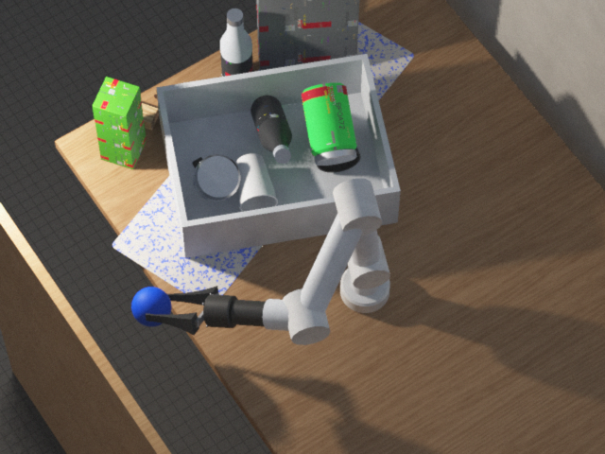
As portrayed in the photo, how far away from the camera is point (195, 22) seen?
5.20 m

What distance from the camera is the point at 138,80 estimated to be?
5.12 metres

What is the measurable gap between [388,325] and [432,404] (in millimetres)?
172

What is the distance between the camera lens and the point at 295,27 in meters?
4.01

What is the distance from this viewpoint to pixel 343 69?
4041 millimetres

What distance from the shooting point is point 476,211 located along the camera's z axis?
4.01m

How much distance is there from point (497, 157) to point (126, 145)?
0.70 metres

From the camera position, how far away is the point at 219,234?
153.62 inches

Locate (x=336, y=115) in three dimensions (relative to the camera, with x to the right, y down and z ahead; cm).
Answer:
(6.1, -20.1, 389.4)

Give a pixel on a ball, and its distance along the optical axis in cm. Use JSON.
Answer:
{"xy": [150, 305], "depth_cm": 375.8}

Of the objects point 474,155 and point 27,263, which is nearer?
point 27,263

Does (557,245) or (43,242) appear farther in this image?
(43,242)

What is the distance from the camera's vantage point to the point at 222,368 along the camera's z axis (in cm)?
385.4

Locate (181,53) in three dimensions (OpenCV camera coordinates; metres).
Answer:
(-0.289, -0.416, 5.160)

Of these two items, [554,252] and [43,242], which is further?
[43,242]

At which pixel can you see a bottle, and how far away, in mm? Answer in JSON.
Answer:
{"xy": [272, 127], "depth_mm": 3932}

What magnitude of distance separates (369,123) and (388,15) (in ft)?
0.85

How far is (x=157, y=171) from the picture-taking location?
13.273 ft

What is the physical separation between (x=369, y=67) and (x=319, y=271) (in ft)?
1.75
